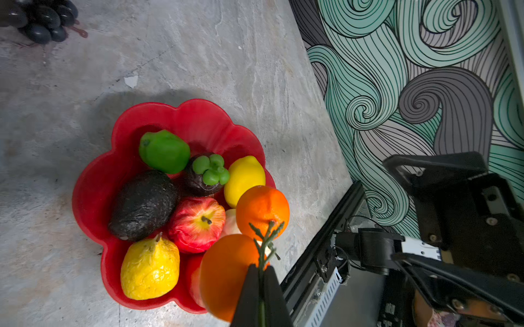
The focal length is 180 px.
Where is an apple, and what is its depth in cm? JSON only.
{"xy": [195, 225], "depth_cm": 21.0}
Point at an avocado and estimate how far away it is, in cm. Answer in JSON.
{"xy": [146, 198], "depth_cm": 18.8}
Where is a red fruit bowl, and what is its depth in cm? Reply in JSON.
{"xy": [199, 120], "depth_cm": 27.4}
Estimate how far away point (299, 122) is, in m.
0.510
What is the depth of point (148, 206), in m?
0.187
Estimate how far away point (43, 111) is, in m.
0.194
